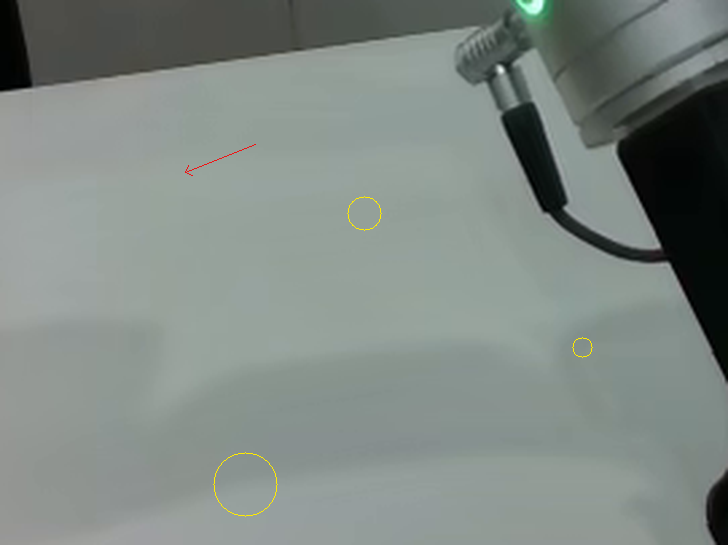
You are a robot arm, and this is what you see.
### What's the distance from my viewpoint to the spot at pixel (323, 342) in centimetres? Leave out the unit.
54.2

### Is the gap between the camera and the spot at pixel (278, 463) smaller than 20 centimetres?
no

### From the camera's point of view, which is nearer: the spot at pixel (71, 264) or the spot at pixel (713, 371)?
spot at pixel (713, 371)

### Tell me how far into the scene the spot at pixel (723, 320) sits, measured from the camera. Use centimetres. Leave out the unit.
31.7

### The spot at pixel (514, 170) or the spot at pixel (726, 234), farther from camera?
spot at pixel (514, 170)

